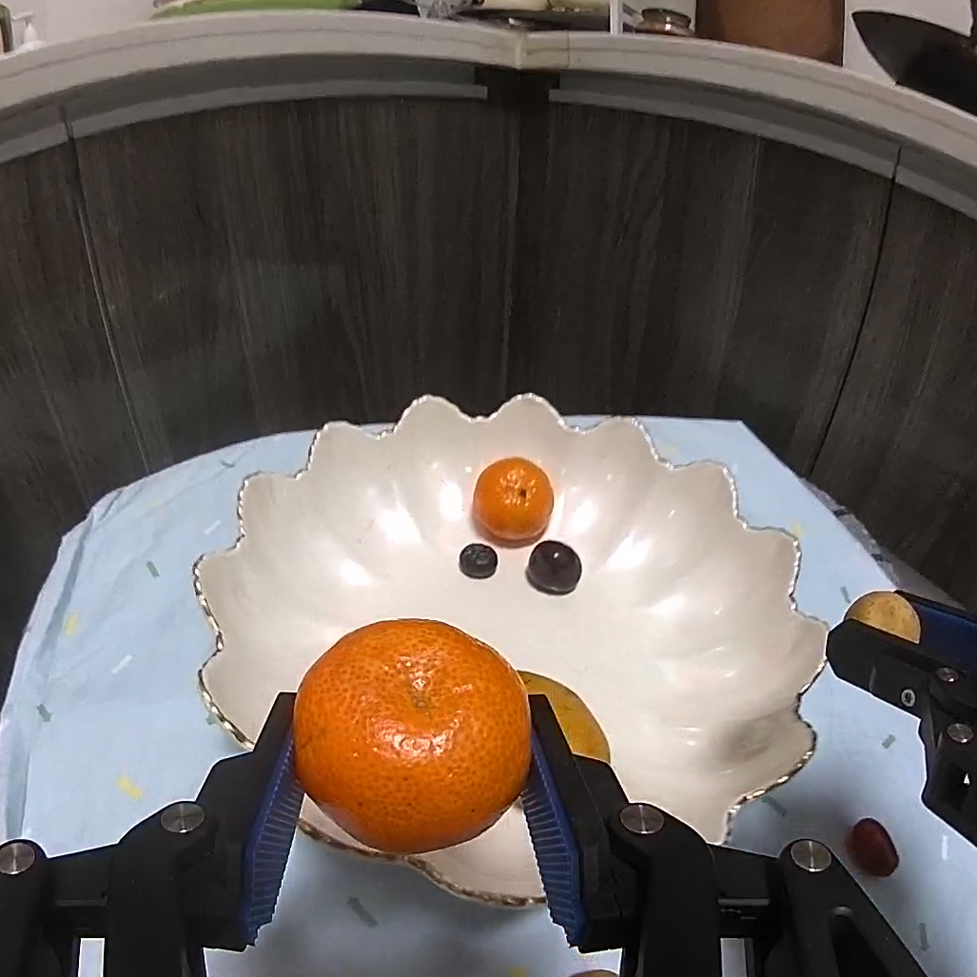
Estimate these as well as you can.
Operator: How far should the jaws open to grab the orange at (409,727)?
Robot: The orange at (409,727): about 40 millimetres.
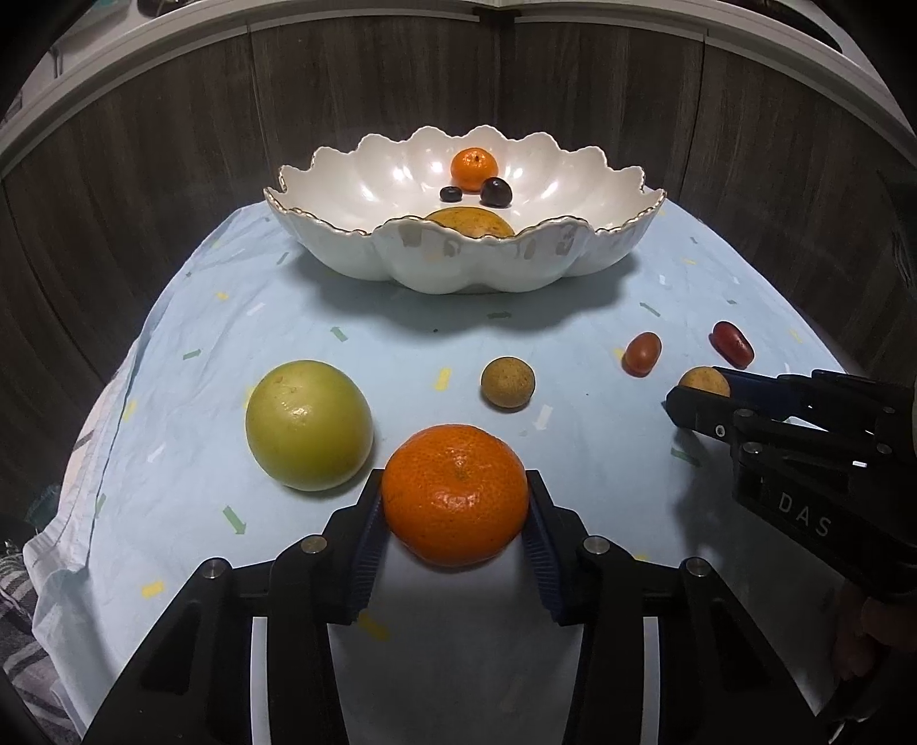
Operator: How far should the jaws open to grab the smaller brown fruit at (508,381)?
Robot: The smaller brown fruit at (508,381): about 23 millimetres.
